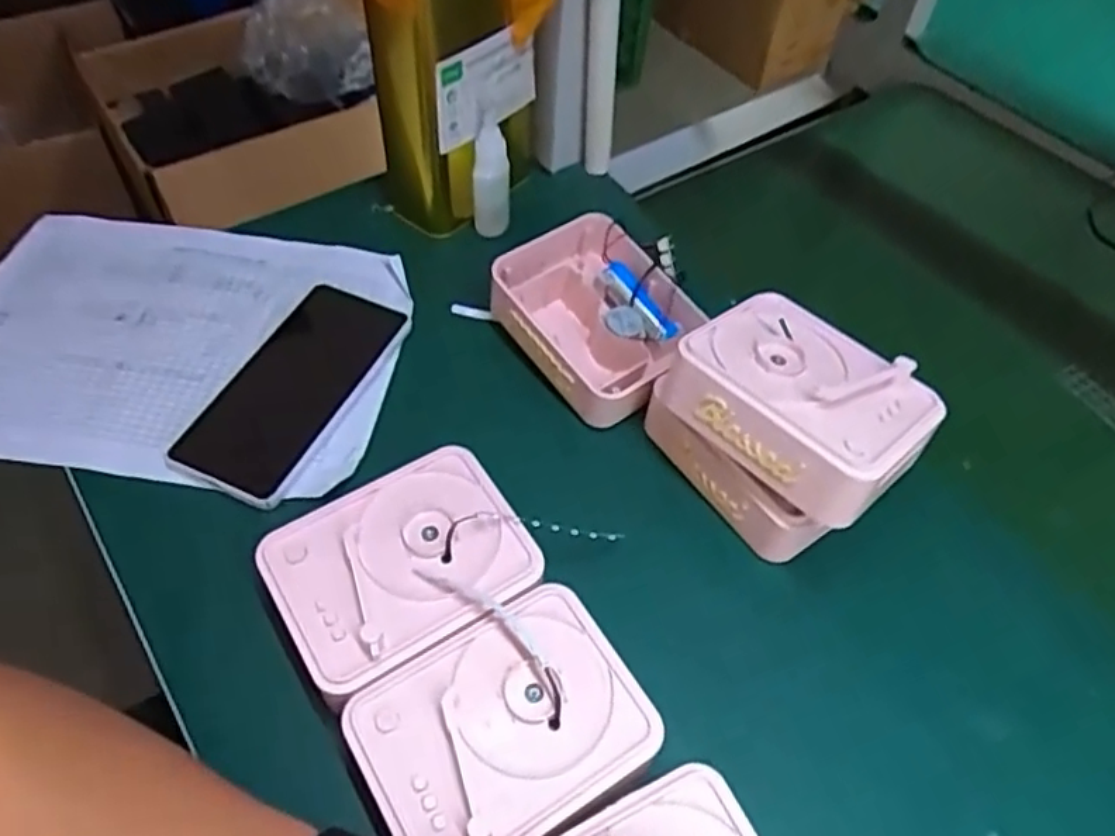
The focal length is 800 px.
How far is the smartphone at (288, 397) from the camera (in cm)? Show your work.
Edges: (364, 297), (218, 488)
Physical size across the line of sight ≈ 15.3 cm
Size in pixels = √((364 − 218)² + (488 − 297)²) = 240 px
Depth = focal length × physical size ÷ size in pixels = 800 × 15.3 ÷ 240 = 51.0 cm
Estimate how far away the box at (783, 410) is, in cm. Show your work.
Edges: (700, 326), (900, 477)
Physical size across the line of sight ≈ 13.8 cm
Size in pixels = √((900 − 700)² + (477 − 326)²) = 251 px
Depth = focal length × physical size ÷ size in pixels = 800 × 13.8 ÷ 251 = 44.0 cm
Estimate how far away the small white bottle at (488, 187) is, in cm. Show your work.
Edges: (490, 121), (489, 238)
Physical size across the line of sight ≈ 8.6 cm
Size in pixels = √((490 − 489)² + (238 − 121)²) = 117 px
Depth = focal length × physical size ÷ size in pixels = 800 × 8.6 ÷ 117 = 58.8 cm
